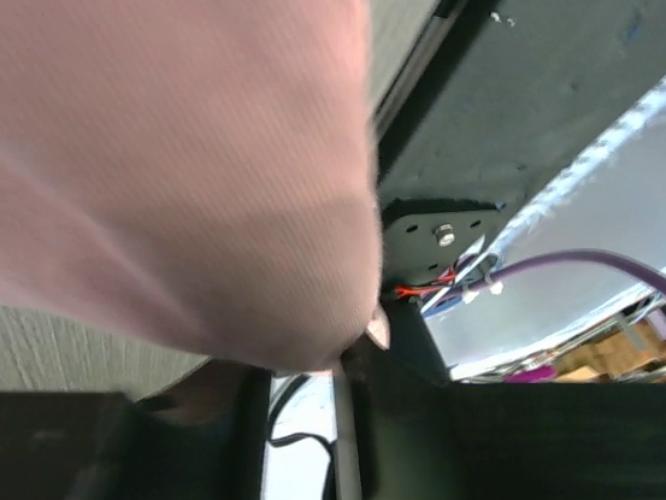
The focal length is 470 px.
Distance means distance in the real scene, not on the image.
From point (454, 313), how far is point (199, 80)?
357 millimetres

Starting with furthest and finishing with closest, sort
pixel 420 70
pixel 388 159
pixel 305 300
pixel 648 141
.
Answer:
pixel 648 141
pixel 388 159
pixel 420 70
pixel 305 300

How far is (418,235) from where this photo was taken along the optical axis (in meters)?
0.242

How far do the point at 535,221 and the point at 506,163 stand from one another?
8.5cm

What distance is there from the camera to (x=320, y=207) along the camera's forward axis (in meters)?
0.093

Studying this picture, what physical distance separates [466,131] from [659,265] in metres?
0.434

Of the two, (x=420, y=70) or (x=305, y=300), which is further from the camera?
(x=420, y=70)

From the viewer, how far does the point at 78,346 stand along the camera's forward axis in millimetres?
224

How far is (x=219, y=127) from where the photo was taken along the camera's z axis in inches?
3.07

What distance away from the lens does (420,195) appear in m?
0.216

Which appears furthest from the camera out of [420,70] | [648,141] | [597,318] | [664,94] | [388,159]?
[597,318]

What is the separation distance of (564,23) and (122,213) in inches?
5.65

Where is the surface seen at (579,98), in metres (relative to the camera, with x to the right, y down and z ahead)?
(0.096, -0.059, 0.185)

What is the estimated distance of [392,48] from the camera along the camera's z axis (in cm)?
13.7

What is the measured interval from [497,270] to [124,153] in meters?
0.287

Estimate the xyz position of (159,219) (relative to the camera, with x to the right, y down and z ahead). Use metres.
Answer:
(-0.031, -0.005, 0.085)

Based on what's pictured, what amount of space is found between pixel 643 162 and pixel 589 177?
0.034 meters

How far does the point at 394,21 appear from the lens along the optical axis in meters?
0.129

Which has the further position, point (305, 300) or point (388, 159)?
point (388, 159)

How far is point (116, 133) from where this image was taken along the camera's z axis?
7.6 centimetres

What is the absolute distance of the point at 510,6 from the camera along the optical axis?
0.137 meters

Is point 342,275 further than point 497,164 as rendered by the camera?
No

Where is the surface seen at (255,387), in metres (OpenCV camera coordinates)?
(-0.014, 0.024, 0.084)
